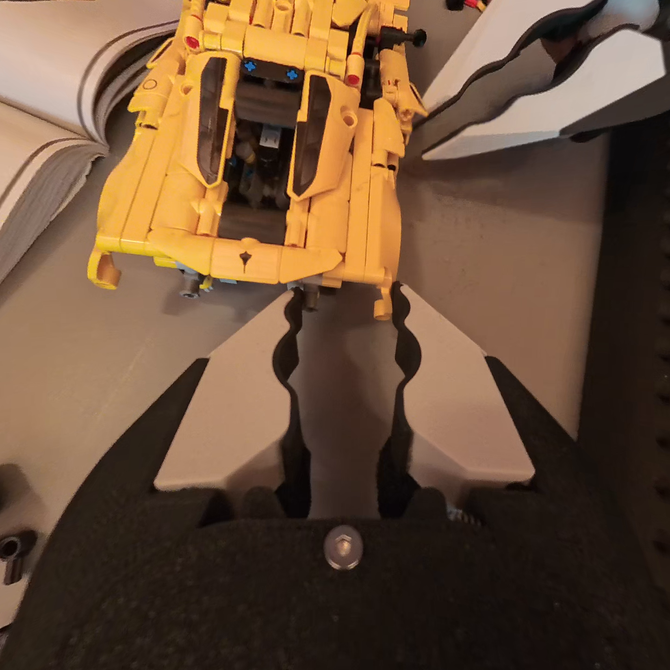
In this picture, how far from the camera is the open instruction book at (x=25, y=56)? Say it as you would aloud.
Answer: Six inches.
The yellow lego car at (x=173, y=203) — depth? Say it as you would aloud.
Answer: Five inches.
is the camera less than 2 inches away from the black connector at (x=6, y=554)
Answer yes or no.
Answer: No.
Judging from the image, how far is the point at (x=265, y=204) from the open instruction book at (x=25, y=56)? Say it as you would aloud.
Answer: Six inches.
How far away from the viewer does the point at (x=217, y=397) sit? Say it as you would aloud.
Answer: Three inches.
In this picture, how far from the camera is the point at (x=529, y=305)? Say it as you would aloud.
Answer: Seven inches.
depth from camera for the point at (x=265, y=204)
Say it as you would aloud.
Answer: Five inches.
